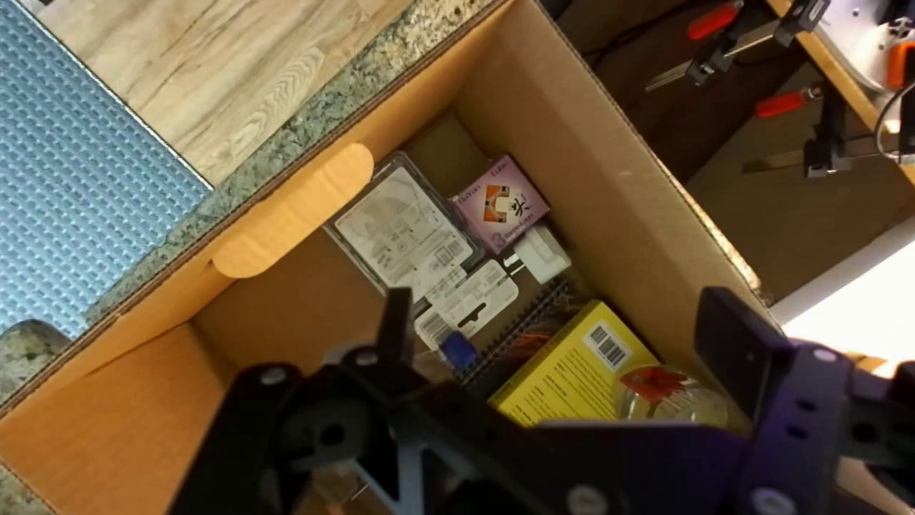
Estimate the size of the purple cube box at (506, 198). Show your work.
Physical span ≈ 6.3 cm
Edge pixels: (472, 228), (529, 180)
Span in the image = √((529 − 472)² + (228 − 180)²) = 75 px
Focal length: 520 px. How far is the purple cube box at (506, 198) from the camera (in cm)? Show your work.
Distance = focal length × physical span ÷ span in the image = 520 × 6.3 ÷ 75 = 43.7 cm
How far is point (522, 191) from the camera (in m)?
0.445
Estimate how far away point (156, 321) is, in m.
0.319
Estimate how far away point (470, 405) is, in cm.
9.2
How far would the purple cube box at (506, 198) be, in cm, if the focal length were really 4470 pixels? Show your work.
Distance = focal length × physical span ÷ span in the image = 4470 × 6.3 ÷ 75 = 375.5 cm
